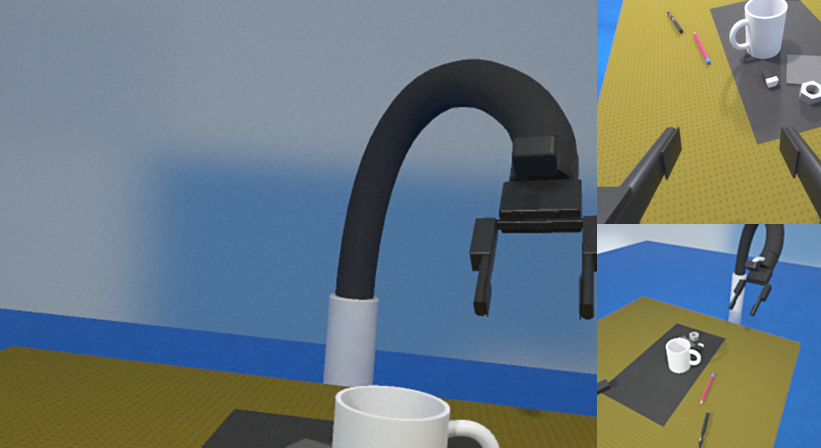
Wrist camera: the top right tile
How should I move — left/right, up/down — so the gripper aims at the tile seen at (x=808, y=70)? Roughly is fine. right by 14 cm, up by 3 cm
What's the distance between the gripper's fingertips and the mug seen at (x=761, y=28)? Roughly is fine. ~23 cm
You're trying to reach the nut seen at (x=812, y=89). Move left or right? right
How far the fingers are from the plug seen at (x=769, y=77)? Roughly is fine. ~19 cm
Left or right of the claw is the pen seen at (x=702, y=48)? left
